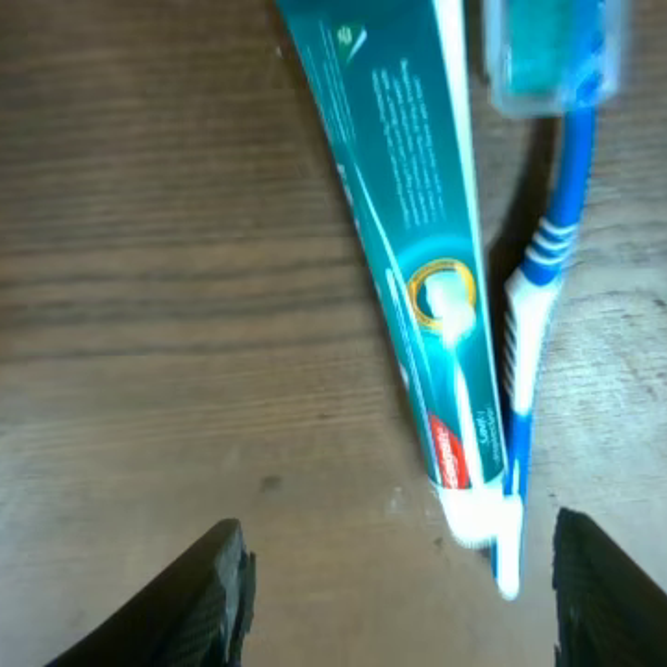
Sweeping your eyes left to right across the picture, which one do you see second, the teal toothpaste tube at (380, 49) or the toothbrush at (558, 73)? the toothbrush
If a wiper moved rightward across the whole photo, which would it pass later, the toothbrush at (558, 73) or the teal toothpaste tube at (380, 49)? the toothbrush
